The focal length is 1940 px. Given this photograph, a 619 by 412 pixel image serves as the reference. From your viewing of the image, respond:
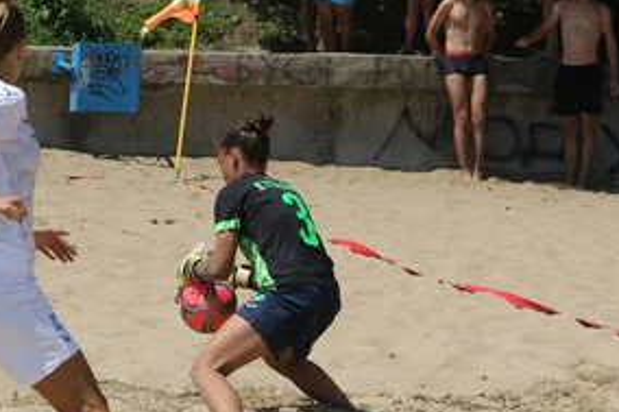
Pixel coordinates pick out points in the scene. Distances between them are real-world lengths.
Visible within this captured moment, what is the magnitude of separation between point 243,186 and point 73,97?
7418 mm

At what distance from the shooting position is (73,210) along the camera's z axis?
1273 cm

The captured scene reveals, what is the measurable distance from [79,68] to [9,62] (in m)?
9.30

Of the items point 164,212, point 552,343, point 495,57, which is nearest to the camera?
point 552,343

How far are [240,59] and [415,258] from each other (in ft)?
12.6

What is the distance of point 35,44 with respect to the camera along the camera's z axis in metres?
15.7

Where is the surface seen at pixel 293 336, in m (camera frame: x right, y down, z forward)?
(-0.06, 0.52, 7.64)

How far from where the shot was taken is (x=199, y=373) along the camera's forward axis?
295 inches

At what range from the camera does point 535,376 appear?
879cm

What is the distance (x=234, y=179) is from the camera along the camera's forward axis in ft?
25.8

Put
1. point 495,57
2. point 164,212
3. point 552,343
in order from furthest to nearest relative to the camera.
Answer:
point 495,57
point 164,212
point 552,343

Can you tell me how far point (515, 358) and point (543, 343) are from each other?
0.35m

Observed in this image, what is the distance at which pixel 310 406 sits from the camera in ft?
26.3

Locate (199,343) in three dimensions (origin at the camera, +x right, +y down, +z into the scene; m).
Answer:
(-0.53, 0.66, 9.30)

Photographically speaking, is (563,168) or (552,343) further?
(563,168)

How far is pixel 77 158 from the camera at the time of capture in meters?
14.9

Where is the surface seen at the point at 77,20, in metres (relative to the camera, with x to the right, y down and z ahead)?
(-1.92, -1.53, 16.14)

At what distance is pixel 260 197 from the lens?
7708mm

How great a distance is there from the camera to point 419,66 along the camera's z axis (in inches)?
608

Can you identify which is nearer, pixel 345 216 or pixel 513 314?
pixel 513 314

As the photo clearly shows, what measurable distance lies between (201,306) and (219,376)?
0.50 meters

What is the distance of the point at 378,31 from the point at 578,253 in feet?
17.2

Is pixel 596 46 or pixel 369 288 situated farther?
pixel 596 46
